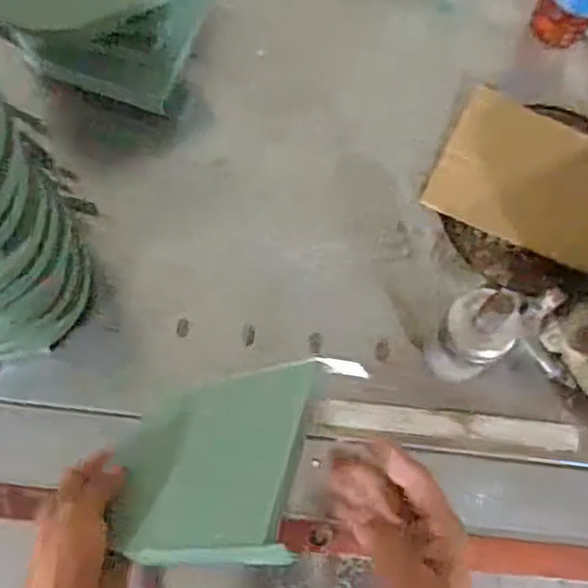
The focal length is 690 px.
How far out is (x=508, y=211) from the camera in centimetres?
65.8

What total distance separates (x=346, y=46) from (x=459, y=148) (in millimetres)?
157

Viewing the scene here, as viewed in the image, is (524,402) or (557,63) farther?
(557,63)

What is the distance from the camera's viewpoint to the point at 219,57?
702 mm

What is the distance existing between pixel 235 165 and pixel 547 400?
35.5cm

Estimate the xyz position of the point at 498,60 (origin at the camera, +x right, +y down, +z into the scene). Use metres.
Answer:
(0.202, -0.228, 0.735)

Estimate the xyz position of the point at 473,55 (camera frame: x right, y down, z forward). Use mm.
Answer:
(174, -227, 716)

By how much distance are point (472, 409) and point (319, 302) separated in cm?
16.6

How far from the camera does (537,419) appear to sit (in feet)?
1.935

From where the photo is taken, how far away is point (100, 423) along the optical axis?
576 mm

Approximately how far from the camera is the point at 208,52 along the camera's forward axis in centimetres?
70.2

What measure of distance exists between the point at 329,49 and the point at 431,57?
0.329 feet

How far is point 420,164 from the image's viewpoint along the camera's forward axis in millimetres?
681

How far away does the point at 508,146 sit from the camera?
2.215ft

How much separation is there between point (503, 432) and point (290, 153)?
0.326m

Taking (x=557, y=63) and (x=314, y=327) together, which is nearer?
(x=314, y=327)

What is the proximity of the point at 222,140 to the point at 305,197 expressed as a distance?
0.095 m

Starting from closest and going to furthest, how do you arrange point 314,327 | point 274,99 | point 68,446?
point 68,446
point 314,327
point 274,99

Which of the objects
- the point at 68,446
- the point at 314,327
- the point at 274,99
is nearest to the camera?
the point at 68,446

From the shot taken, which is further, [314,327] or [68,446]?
[314,327]

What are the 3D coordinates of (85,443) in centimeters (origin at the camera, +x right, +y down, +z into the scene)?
(-17.9, 12.8, 57.0)

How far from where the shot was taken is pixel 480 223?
0.660m

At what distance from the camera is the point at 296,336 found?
621mm
